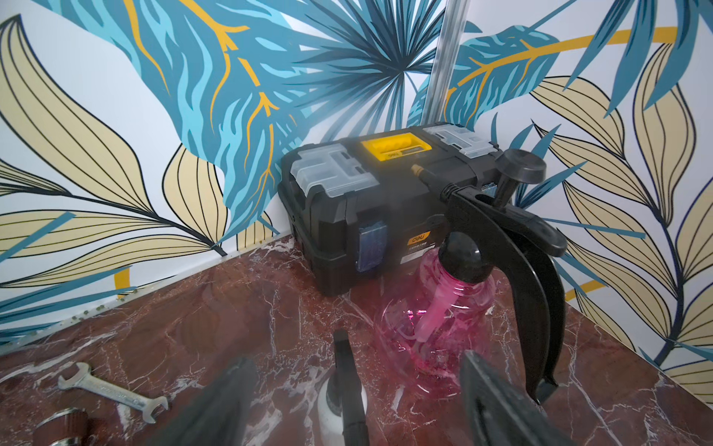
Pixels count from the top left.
**Which direction should the pink spray bottle seen at 436,309 be pushed, away from the camera or toward the camera, so it ends up the same distance from the lens as the white spray bottle seen at 341,401?**
Toward the camera.

**If the rule is 'grab the white spray bottle seen at 341,401 unless it is closer to the camera than the pink spray bottle seen at 436,309', should the white spray bottle seen at 341,401 be grabbed?**
No.

